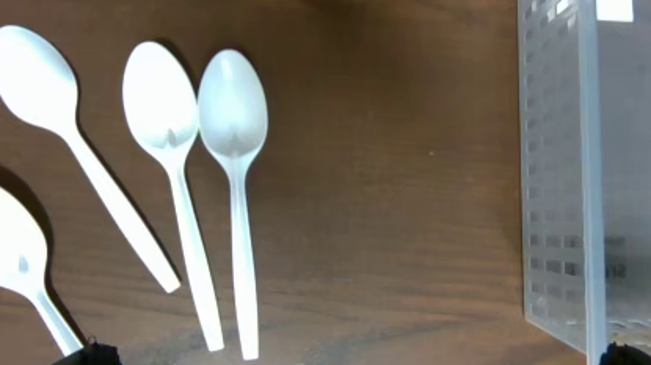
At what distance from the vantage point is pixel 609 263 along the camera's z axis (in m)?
0.308

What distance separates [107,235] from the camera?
0.282 meters

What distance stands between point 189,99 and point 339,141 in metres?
0.087

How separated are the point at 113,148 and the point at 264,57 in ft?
0.320

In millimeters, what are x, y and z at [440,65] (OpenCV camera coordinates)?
(70, -72, 310)

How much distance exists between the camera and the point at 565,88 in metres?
0.246

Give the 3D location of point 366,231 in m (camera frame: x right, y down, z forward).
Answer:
(0.024, 0.028, 0.296)

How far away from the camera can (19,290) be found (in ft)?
0.892

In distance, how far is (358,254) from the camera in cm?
29.5

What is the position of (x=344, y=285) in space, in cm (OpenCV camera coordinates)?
(1.1, 5.9, 29.2)

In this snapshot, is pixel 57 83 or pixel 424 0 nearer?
pixel 57 83

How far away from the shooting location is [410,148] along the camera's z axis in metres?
0.303

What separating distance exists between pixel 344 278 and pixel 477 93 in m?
0.139

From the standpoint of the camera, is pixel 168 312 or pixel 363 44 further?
pixel 363 44

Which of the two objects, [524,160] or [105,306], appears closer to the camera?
[105,306]

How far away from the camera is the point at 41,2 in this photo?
29.0 cm

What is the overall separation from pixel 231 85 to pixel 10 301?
0.534ft

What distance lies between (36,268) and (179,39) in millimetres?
144

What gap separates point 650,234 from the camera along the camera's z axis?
31.1cm

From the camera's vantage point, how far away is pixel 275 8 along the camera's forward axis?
0.303 meters
